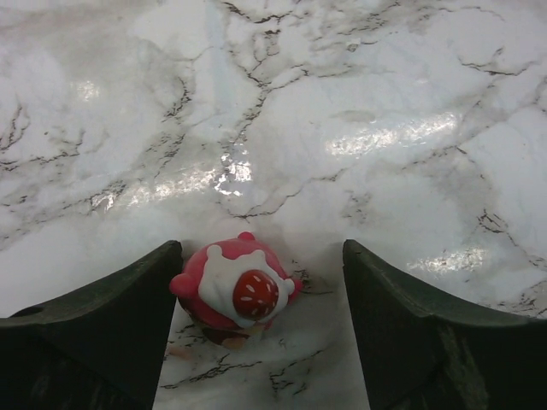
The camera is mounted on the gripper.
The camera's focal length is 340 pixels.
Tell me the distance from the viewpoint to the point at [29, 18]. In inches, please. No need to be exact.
6 inches
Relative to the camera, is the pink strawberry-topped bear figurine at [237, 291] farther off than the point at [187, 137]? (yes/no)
no
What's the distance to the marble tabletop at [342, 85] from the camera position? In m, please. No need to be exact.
0.15 metres
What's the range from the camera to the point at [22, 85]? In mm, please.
156 millimetres
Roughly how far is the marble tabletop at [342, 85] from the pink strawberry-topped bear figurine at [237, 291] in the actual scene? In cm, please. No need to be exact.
11 centimetres
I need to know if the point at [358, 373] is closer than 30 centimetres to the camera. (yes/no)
yes
